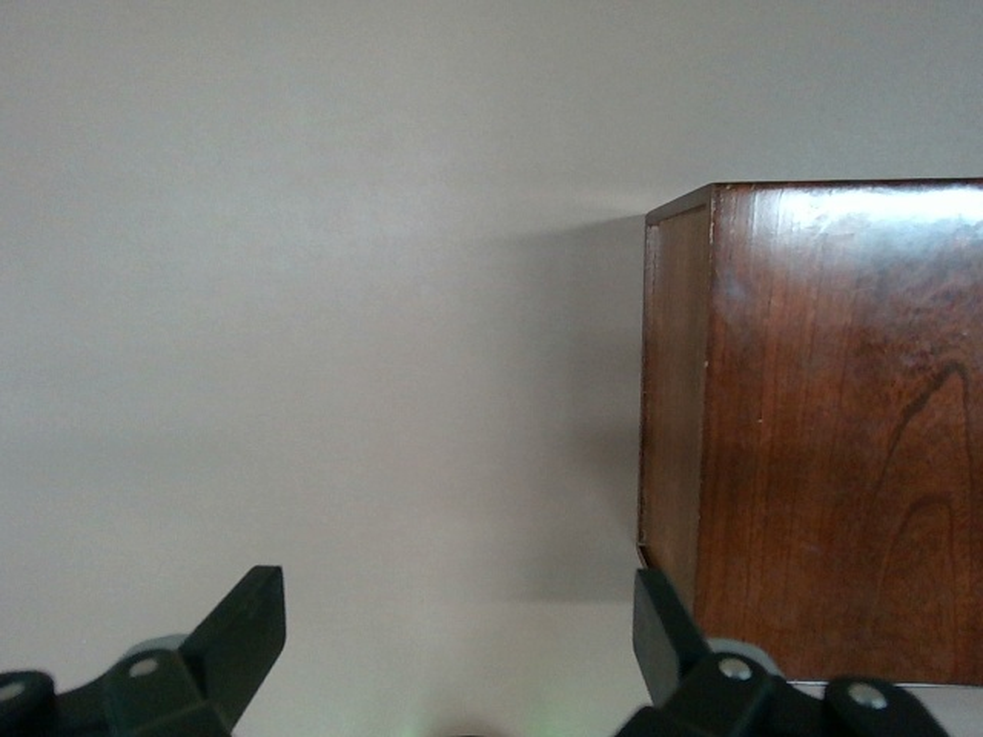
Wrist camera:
Query: Are my finger tips less than 60cm off from the box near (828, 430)? True or false?
Result: true
